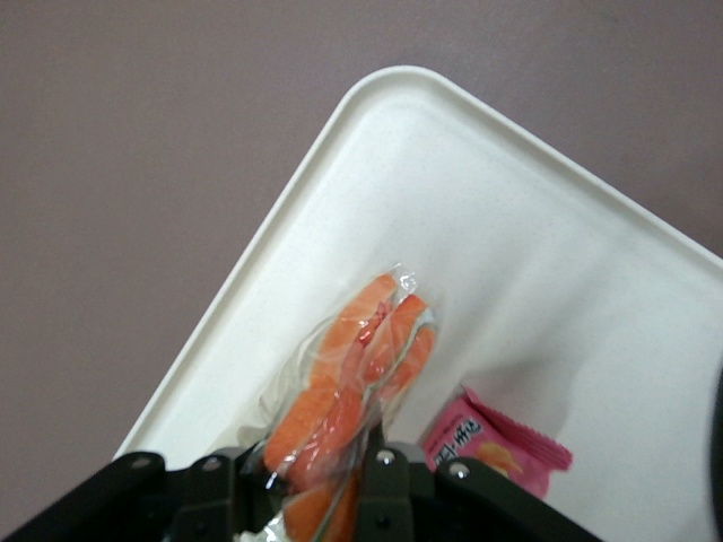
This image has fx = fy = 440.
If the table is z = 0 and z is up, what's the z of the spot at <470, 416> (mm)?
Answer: 22 mm.
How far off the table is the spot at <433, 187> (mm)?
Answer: 0 mm.
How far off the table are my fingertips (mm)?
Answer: 68 mm.
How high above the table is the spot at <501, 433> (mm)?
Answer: 33 mm.
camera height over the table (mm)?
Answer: 217 mm.
